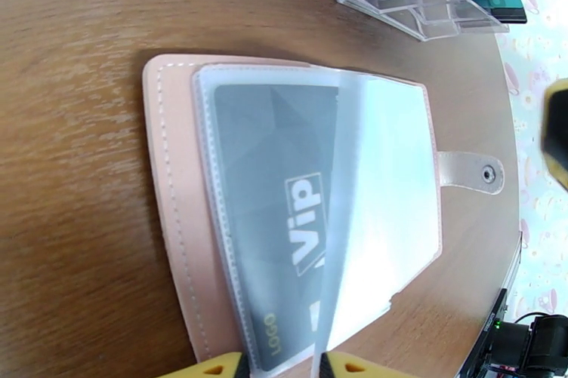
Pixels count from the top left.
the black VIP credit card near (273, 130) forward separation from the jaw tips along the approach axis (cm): 4
